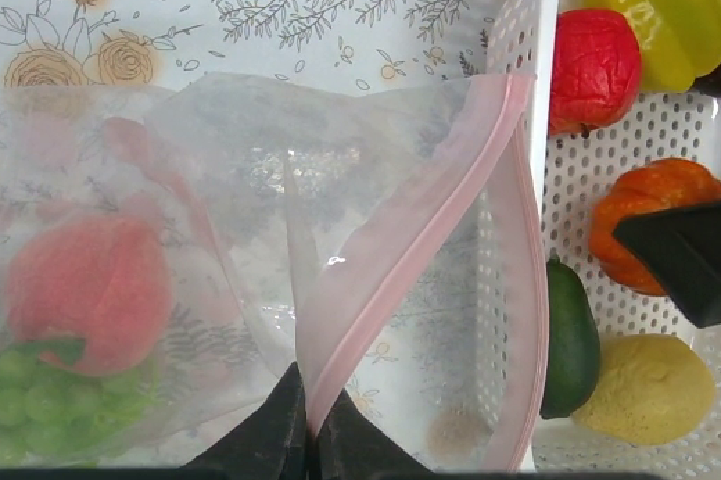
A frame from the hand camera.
Two claims: the pink fruit @ (89, 279) is to the left of the orange pumpkin-like fruit @ (669, 182), or the pink fruit @ (89, 279) is to the right of the orange pumpkin-like fruit @ (669, 182), from the camera's view. Which direction appears in the false claim: left or right?

right

Which way could the orange pumpkin-like fruit @ (669, 182) slide in the image and risk hitting the pink fruit @ (89, 279), right or left?

left

